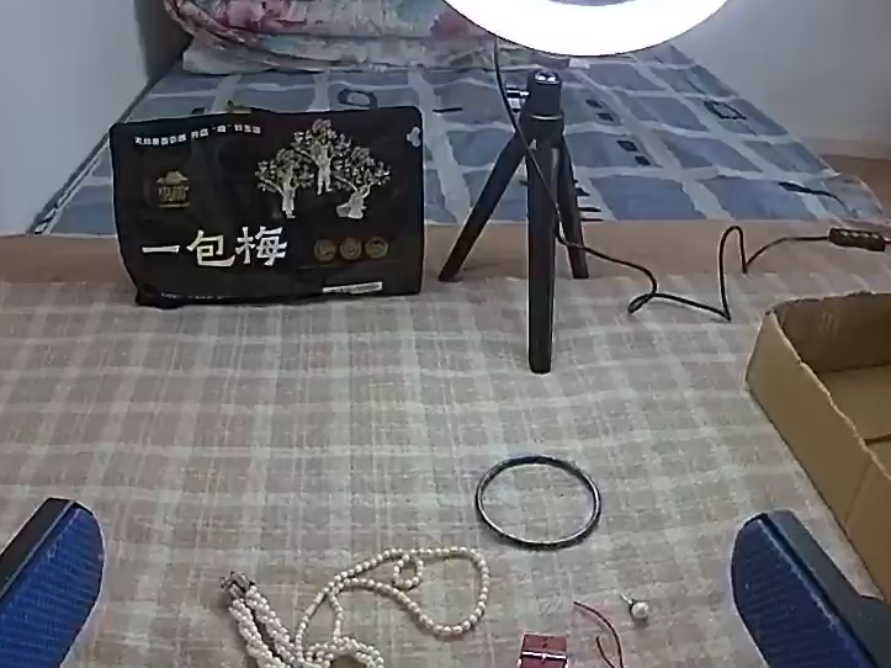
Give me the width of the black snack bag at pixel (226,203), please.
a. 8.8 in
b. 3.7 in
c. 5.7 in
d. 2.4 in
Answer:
c
